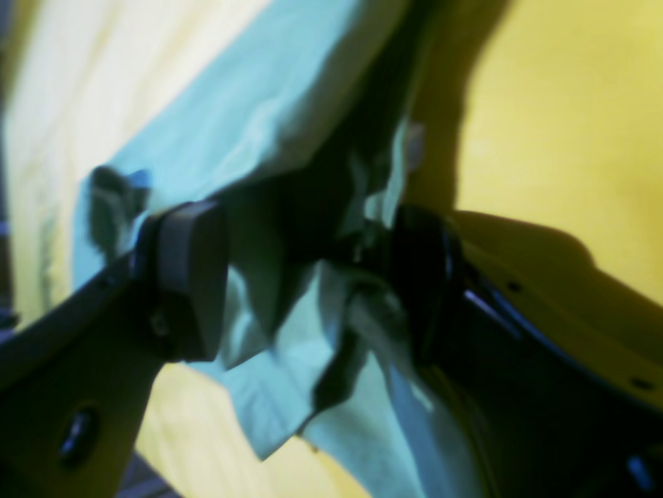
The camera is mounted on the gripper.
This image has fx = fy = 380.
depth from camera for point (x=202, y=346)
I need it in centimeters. 8.9 cm
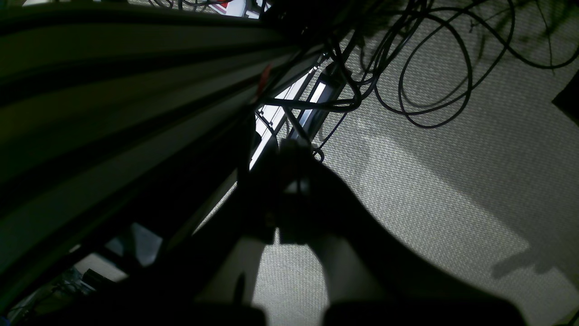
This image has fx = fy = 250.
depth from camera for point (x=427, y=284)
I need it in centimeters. 5.1 cm
